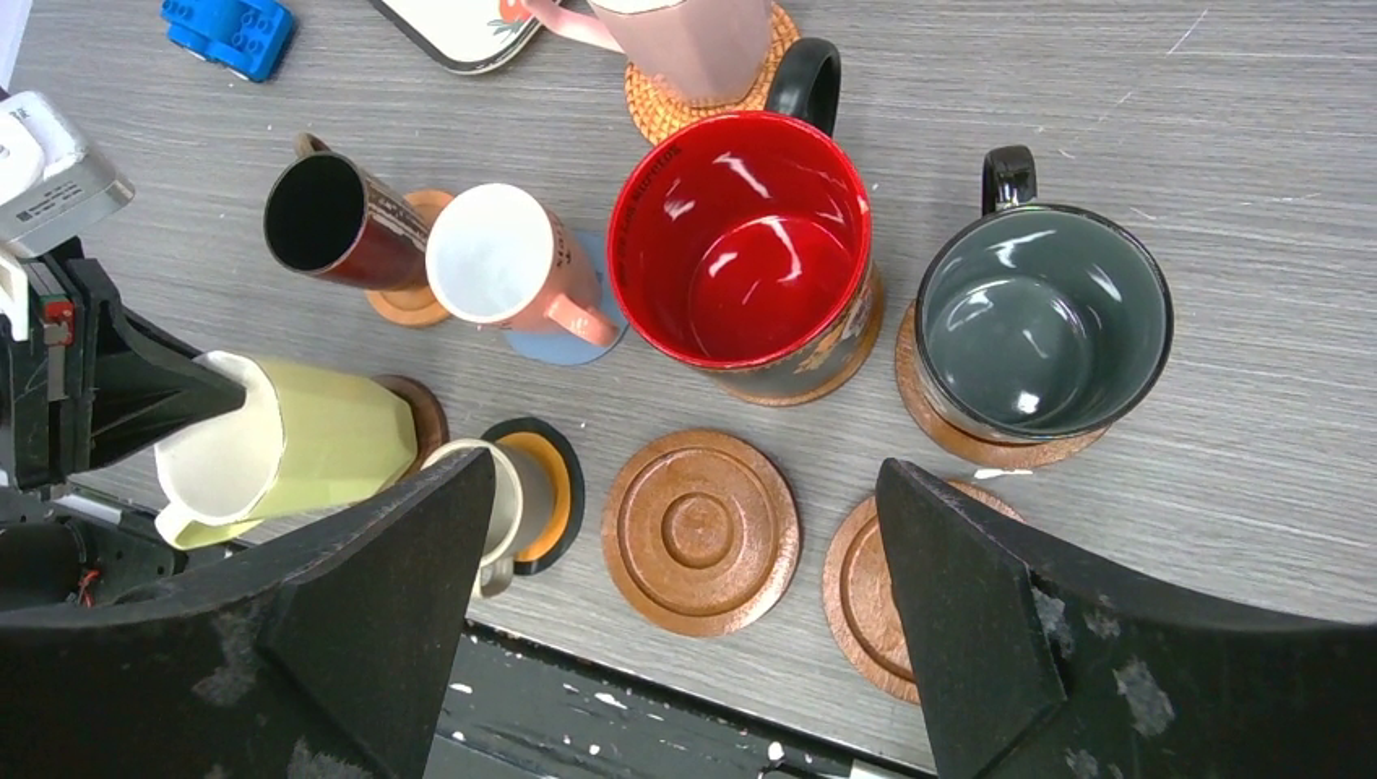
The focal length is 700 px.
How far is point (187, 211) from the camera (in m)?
0.518
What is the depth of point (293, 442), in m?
0.327
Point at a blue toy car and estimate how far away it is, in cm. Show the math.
Position in the image: (231, 31)
Edge pixels: (172, 41), (286, 41)
Span in the image = 286 - 172 = 114 px
True span ~ 8.5 cm
Depth = focal length * true span / span in the image = 700 * 8.5 / 114 = 52.2 cm
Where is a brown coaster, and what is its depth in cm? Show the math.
Position in the image: (700, 518)
Edge pixels: (701, 430), (701, 635)
Span in the image = 635 - 430 = 205 px
True span ~ 10.7 cm
Depth = focal length * true span / span in the image = 700 * 10.7 / 205 = 36.5 cm
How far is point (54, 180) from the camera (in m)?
0.227
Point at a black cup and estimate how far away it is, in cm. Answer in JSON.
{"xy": [1044, 296], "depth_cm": 33.3}
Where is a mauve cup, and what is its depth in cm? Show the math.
Position in the image: (351, 255)
Edge pixels: (324, 280), (379, 180)
Span in the image = sqrt((379 - 324)**2 + (280 - 180)**2) = 114 px
True span ~ 5.9 cm
Depth = focal length * true span / span in the image = 700 * 5.9 / 114 = 36.2 cm
